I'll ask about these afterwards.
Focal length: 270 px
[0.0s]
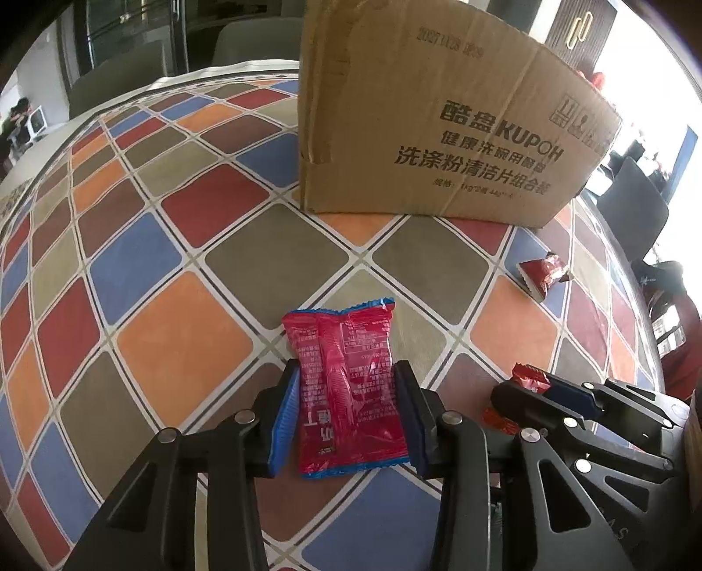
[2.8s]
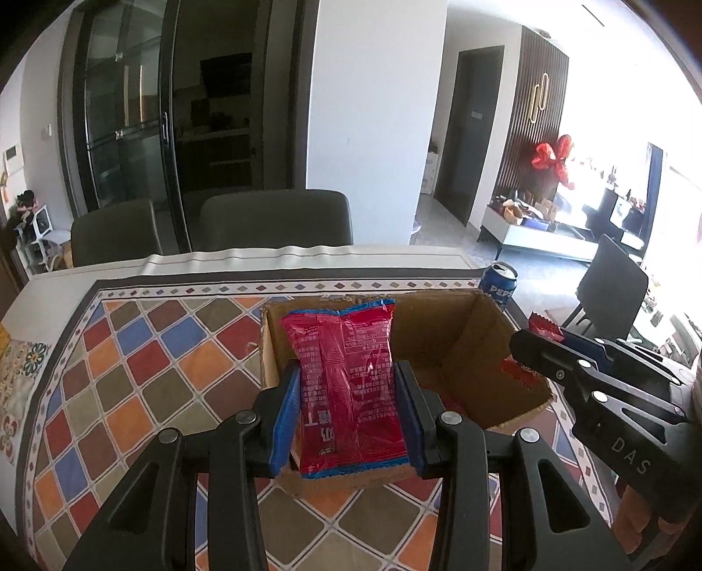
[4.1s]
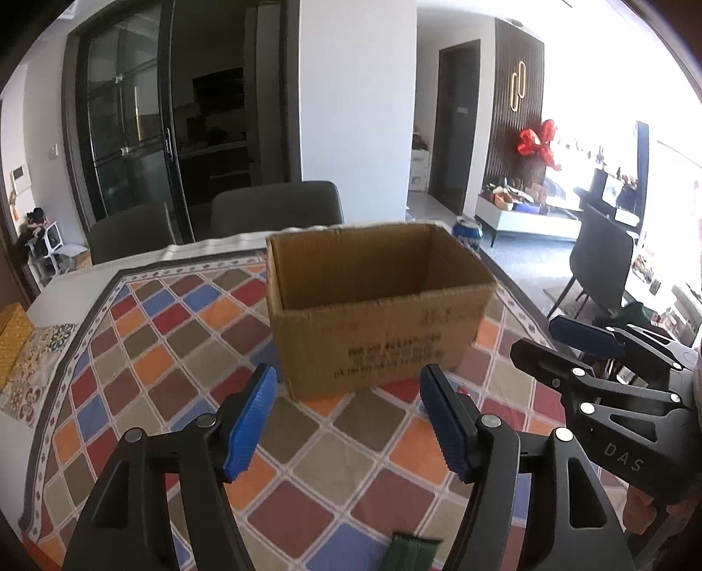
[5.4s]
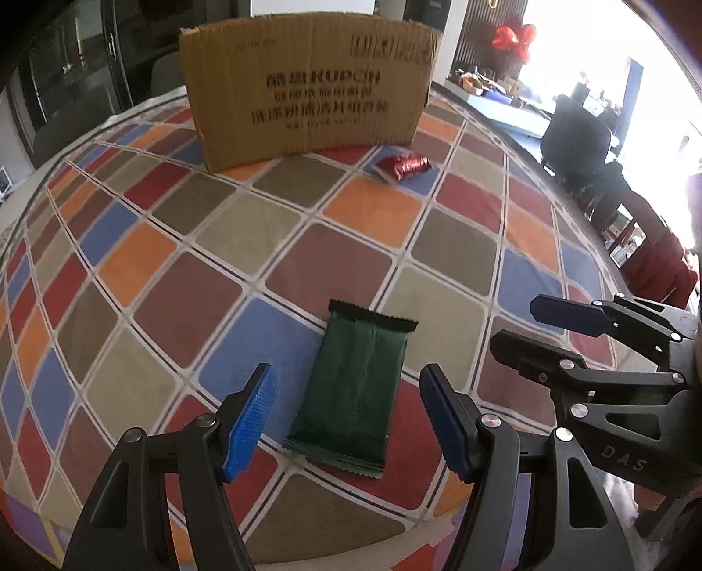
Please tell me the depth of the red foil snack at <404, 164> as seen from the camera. 9 inches
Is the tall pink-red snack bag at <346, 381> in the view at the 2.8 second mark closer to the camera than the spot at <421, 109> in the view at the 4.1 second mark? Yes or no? yes
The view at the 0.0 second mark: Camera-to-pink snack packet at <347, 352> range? 4 inches
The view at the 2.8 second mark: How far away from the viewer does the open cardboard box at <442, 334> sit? 12 inches
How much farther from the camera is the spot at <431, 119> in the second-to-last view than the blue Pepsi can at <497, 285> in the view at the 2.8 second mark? 96 inches
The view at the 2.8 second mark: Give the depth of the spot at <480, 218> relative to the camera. 94 inches
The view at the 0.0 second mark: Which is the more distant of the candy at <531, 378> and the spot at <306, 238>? the spot at <306, 238>
